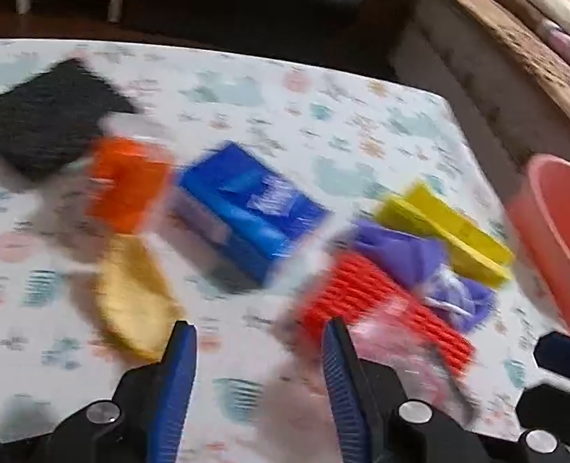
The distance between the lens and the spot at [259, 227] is 212 millimetres.
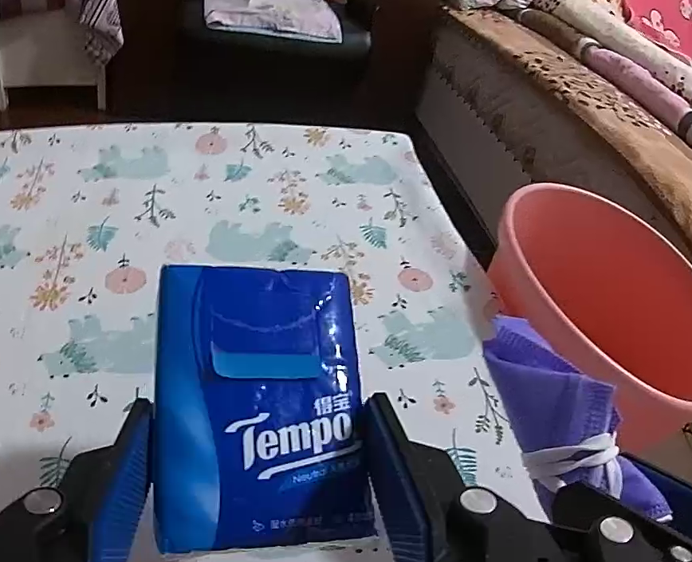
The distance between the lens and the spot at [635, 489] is 135 millimetres.
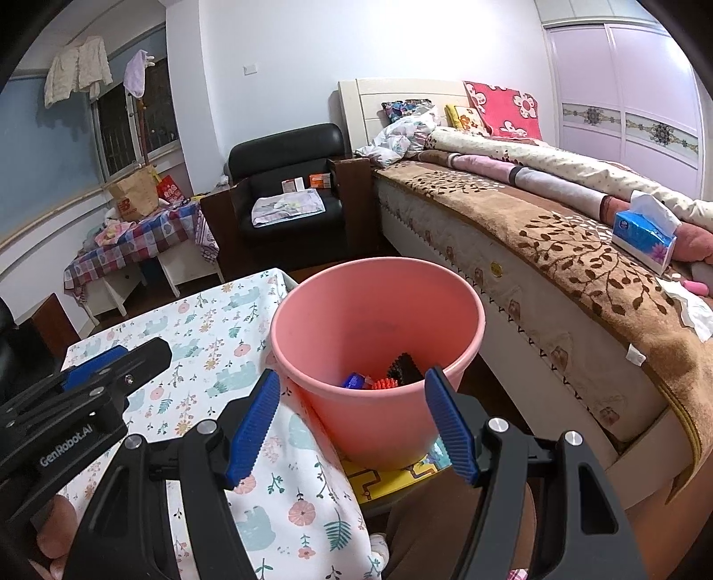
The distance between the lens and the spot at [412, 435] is 261 millimetres.
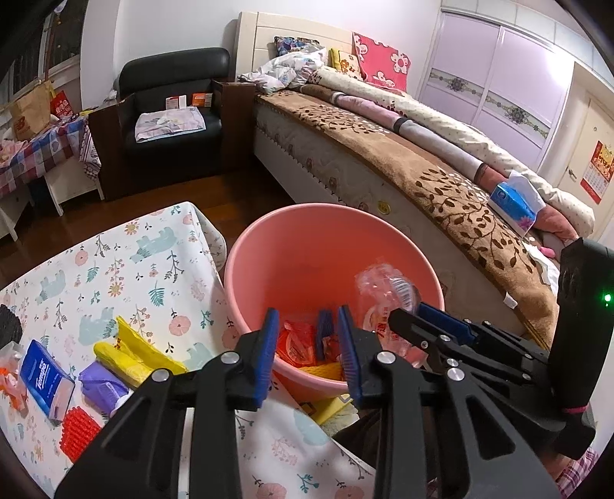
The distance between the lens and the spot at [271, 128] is 1014 millimetres.
